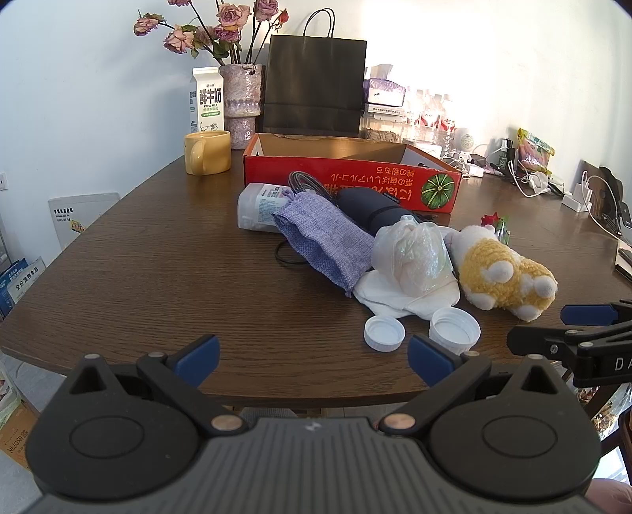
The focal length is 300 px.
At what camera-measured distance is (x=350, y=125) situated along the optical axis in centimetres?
70.7

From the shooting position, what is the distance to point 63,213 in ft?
2.905

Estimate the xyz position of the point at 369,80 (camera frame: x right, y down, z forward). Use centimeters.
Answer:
(13.7, -45.9, 62.6)

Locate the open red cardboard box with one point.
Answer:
(352, 182)

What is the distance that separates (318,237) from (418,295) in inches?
3.67

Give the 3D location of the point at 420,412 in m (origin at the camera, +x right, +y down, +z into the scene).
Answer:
(0.026, 0.036, 0.062)

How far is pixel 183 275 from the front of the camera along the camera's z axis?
257mm

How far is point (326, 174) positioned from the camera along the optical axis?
1.268 feet

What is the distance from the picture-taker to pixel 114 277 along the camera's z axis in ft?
0.806

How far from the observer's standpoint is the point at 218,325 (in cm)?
21.0

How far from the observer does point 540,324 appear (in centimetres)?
22.3

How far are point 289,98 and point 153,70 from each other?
46.9 centimetres

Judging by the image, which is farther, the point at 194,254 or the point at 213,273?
the point at 194,254

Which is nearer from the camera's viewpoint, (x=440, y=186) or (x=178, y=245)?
(x=178, y=245)

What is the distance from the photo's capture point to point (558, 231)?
0.459 m

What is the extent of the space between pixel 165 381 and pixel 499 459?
0.282 feet

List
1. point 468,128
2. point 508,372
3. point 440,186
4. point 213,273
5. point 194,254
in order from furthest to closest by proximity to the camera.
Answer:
point 468,128
point 440,186
point 194,254
point 213,273
point 508,372

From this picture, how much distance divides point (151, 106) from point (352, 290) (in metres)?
0.901
